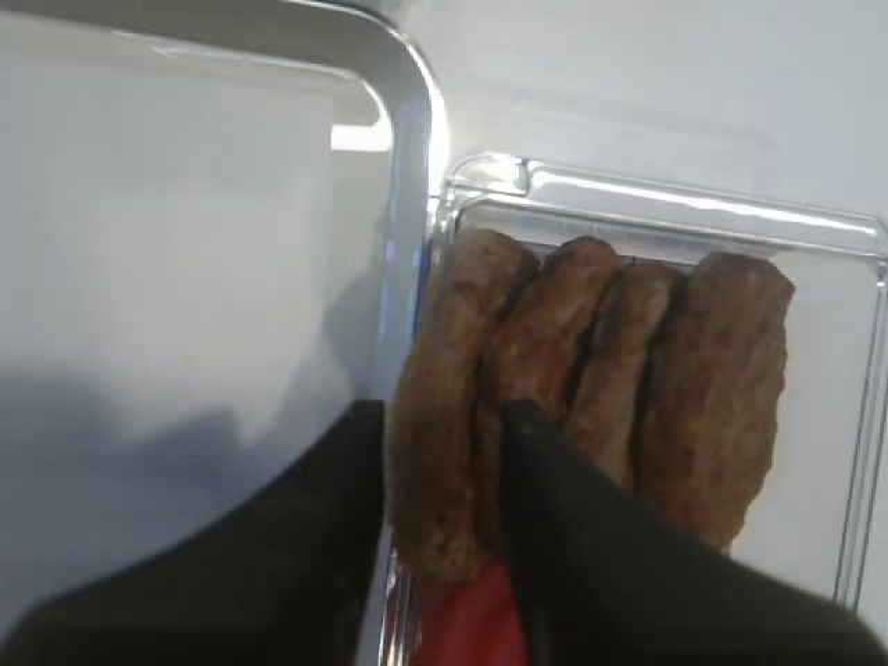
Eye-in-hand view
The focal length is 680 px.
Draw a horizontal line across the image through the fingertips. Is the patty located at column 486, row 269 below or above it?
Above
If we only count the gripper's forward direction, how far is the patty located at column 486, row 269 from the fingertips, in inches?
1.6 inches
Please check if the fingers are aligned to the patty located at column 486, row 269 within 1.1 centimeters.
No
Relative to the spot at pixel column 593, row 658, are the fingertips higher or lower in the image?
Higher
